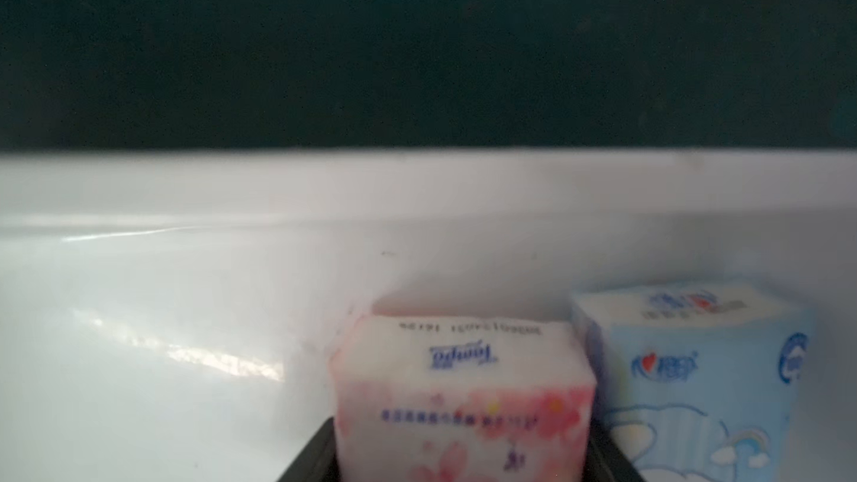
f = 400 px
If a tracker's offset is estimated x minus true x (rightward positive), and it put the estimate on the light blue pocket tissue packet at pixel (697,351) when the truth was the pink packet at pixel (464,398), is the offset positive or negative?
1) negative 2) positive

2) positive

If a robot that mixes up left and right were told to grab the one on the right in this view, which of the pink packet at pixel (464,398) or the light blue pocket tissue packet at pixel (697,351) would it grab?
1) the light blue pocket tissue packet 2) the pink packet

2) the pink packet

